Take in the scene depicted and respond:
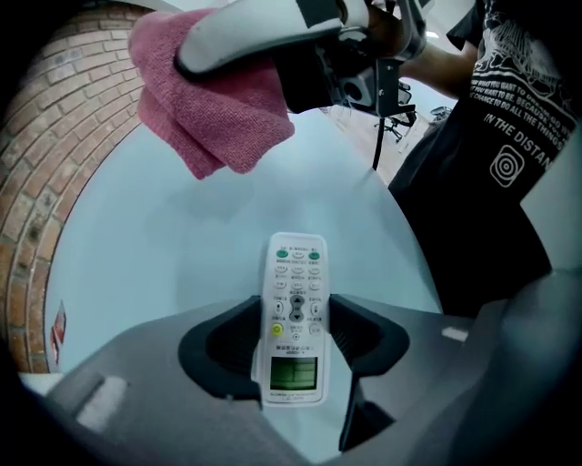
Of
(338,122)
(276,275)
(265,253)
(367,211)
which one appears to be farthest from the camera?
(338,122)

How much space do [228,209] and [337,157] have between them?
18.2cm

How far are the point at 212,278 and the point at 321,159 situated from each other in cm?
20.6

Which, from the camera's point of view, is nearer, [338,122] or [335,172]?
[335,172]

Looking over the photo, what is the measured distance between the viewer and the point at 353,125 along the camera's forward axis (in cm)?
209.8

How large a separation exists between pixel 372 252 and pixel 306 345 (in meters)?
0.105

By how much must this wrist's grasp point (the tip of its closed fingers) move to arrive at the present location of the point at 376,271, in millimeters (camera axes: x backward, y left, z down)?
(-9, -73, -11)

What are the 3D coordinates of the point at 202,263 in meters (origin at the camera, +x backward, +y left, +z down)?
(-0.109, 0.082, 0.031)

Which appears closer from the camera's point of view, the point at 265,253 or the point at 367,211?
the point at 265,253

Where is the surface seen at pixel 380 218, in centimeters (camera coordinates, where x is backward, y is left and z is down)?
(-15.0, -10.6, -1.2)

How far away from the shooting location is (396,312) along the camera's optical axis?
10.5 centimetres

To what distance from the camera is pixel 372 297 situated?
0.353 ft

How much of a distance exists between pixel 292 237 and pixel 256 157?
0.064 m

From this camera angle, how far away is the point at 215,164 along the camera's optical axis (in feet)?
0.249

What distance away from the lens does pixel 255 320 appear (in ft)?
0.248

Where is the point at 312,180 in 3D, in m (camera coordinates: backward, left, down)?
(-0.168, -0.025, -0.062)

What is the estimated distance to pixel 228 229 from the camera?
12.7 cm

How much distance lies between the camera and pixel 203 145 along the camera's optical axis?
0.211 feet

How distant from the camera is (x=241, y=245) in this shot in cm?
12.1

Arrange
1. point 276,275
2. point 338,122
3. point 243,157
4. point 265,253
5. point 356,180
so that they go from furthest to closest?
point 338,122 → point 356,180 → point 265,253 → point 276,275 → point 243,157

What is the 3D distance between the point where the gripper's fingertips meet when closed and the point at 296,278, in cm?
2.5

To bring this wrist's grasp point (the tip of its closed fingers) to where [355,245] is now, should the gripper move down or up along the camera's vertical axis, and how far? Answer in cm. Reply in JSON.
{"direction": "up", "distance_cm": 3.7}

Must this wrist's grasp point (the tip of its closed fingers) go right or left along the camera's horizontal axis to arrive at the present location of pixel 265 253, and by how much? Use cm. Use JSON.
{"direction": "left", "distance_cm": 3.2}

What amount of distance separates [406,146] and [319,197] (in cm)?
317.1

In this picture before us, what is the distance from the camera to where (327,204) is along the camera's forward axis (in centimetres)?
15.2

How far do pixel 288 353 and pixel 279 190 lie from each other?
0.152 metres
